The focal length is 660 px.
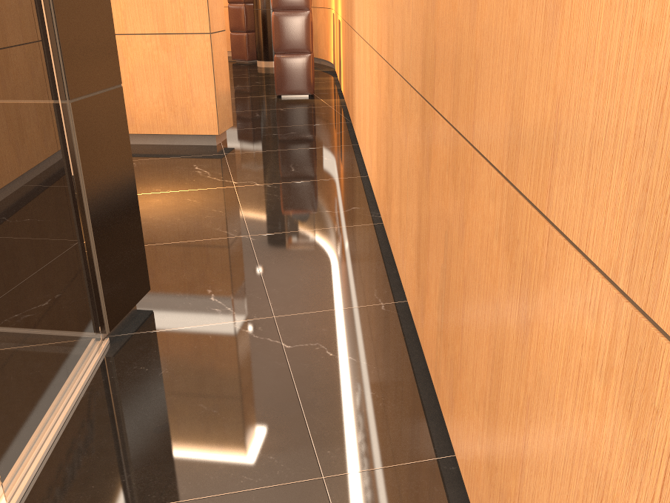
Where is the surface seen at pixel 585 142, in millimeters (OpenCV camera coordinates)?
(327, -142, 861)

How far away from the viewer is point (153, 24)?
17.7 ft

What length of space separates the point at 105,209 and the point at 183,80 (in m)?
3.36

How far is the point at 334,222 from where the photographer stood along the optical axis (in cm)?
382

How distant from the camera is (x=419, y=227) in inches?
89.2

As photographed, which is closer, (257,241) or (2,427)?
(2,427)

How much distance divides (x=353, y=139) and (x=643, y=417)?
529 centimetres

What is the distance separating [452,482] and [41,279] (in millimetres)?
1346

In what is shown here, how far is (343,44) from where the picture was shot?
730 centimetres

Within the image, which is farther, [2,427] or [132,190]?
[132,190]

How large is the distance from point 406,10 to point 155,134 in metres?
3.79

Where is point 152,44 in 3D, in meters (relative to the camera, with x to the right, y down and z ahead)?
(-1.51, -1.71, 5.46)

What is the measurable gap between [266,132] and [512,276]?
208 inches

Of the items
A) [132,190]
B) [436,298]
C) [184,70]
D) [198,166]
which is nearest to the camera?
[436,298]

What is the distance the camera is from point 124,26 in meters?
5.43

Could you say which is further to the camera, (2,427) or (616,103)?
(2,427)

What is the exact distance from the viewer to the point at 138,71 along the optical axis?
18.2 ft

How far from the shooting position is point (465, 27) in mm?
1512

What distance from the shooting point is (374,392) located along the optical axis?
221 cm

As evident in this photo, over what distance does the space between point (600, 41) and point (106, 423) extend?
1834 mm

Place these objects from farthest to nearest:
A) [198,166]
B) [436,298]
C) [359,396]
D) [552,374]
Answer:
[198,166] > [359,396] > [436,298] > [552,374]

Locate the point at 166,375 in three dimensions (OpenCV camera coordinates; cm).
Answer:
(-60, 44, 234)

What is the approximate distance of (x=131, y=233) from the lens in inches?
105
